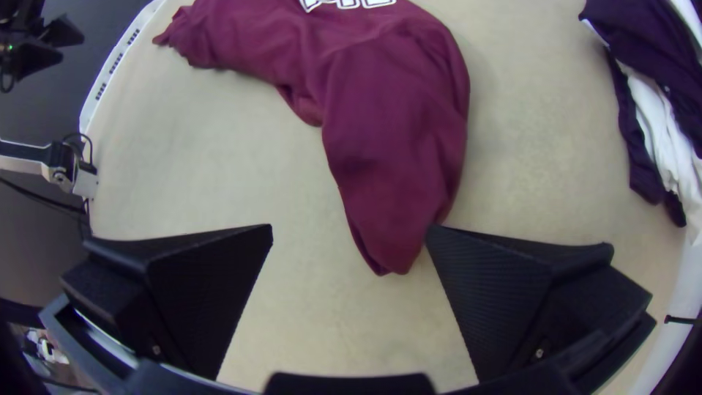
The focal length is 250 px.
Roughly how far is the spot at pixel x=386, y=267 from the spot at pixel x=458, y=137 in the actual scene, in inches? Format: JSON
Answer:
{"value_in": 3.4}
Say the depth of the spot at pixel x=479, y=17. Use inches. Format: JSON
Answer:
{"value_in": 7.0}
Which has the larger depth value, the spot at pixel x=386, y=267 or the spot at pixel x=301, y=37? Format: JSON
Answer:
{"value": "spot at pixel x=301, y=37"}
The spot at pixel x=399, y=66 is how far from the camera, in inches? Format: JSON
Answer:
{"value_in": 5.5}
distance camera the spot at pixel x=543, y=176
Use inches. Format: JSON
Answer:
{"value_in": 5.7}
